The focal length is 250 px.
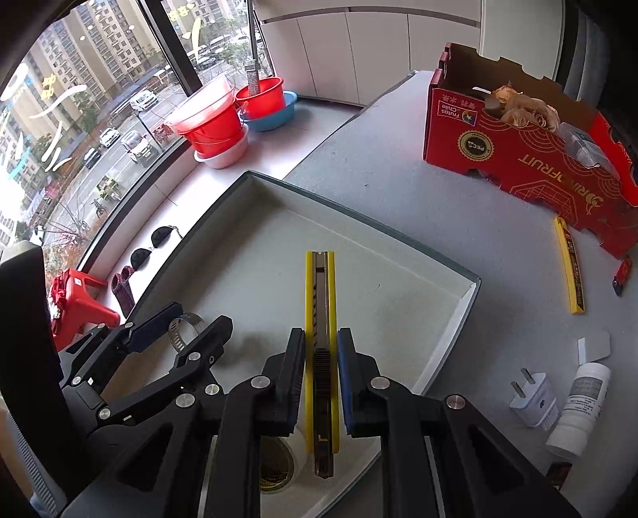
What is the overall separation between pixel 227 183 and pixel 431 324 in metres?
1.17

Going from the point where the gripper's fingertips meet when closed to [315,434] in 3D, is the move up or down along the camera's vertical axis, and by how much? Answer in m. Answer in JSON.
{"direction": "down", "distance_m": 0.041}

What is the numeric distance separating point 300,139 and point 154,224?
90.2cm

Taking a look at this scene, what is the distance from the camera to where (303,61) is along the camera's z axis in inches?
38.36

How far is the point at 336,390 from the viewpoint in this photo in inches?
4.24

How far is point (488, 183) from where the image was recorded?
195mm

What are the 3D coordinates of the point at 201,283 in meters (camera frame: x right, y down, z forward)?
(-0.105, 0.010, 0.197)

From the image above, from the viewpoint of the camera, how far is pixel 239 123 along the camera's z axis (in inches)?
40.82

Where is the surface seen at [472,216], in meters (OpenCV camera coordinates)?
(0.133, -0.049, 0.183)

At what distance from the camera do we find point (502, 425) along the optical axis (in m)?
0.11

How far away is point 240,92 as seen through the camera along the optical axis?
107.3cm

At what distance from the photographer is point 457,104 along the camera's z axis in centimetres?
14.1

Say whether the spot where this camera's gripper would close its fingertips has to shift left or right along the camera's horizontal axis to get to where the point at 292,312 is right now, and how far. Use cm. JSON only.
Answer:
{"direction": "left", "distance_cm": 2.2}

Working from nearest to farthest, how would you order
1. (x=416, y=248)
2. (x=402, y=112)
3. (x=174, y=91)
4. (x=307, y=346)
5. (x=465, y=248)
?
(x=307, y=346) < (x=416, y=248) < (x=465, y=248) < (x=402, y=112) < (x=174, y=91)

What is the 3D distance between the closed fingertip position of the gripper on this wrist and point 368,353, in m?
0.04

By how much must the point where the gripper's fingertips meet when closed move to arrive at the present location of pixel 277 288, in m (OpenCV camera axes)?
(-0.034, -0.024, 0.054)

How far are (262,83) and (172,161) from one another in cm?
68.5

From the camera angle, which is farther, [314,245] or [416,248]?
[314,245]

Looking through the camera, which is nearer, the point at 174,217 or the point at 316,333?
the point at 316,333

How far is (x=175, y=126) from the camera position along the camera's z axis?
0.82 metres

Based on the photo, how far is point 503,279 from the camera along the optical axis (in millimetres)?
156

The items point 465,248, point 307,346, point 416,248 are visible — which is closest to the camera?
point 307,346

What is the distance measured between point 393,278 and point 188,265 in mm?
172

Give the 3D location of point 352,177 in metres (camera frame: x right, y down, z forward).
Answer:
(0.030, -0.091, 0.223)

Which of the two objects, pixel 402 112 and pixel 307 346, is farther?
pixel 402 112

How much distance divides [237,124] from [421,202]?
1170 millimetres

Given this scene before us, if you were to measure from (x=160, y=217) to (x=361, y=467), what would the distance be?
1.39 meters
